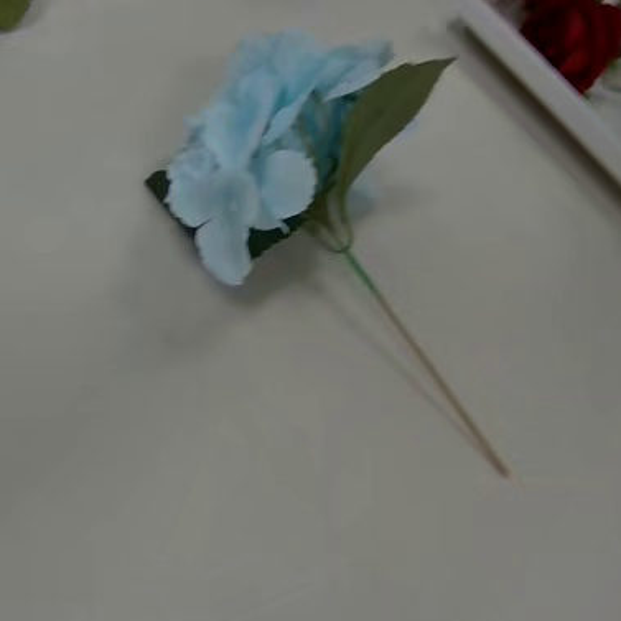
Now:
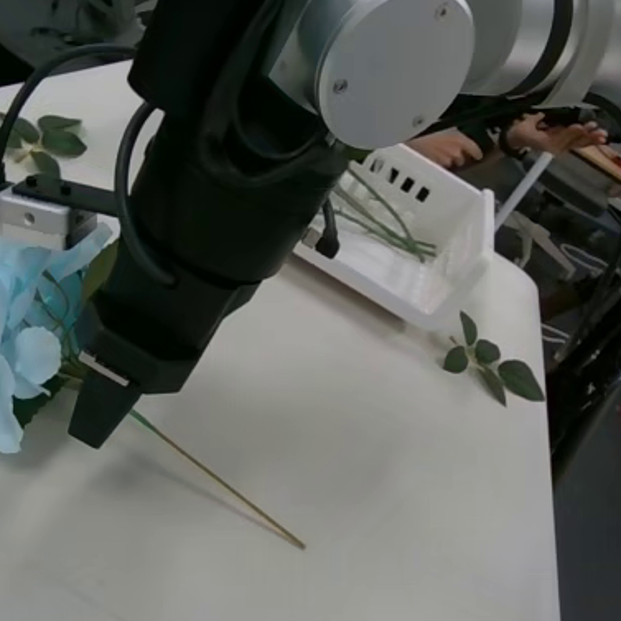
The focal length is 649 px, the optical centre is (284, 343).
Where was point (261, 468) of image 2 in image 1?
[477, 372]
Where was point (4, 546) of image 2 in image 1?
[205, 379]
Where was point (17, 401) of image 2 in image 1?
[253, 230]
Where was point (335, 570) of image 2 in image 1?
[530, 508]
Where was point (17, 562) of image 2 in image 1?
[214, 400]
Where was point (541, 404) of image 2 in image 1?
out of view
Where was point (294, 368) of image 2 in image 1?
[537, 267]
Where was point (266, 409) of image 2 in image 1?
[497, 306]
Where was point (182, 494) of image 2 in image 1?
[389, 377]
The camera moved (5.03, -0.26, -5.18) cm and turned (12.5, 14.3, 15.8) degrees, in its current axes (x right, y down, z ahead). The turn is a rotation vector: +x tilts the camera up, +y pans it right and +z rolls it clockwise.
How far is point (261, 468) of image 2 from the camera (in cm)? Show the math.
Same point in image 1: (477, 372)
Lens distortion: small
With the camera's turn undone = (477, 372) rotated by (-12.5, -14.3, -15.8) degrees = (334, 480)
Parallax in x = 334 - 261 = 73 px
Pixels from centre = 334 - 284 = 50 px
Depth = (focal length · move right - pixels from centre · move ahead) / parallax = (649 · 5.03 - 50 · (-5.18)) / 73 = (3264.47 - (-259)) / 73 = 3523.47 / 73 = 48.3 cm
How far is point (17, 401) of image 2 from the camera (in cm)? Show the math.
Same point in image 1: (253, 230)
Lens distortion: small
With the camera's turn undone = (253, 230) rotated by (-12.5, -14.3, -15.8) degrees = (77, 406)
Parallax in x = 77 - 17 = 60 px
Pixels from centre = 77 - 284 = -207 px
Depth = (focal length · move right - pixels from centre · move ahead) / parallax = (649 · 5.03 - (-207) · (-5.18)) / 60 = (3264.47 - 1072.26) / 60 = 2192.21 / 60 = 36.5 cm
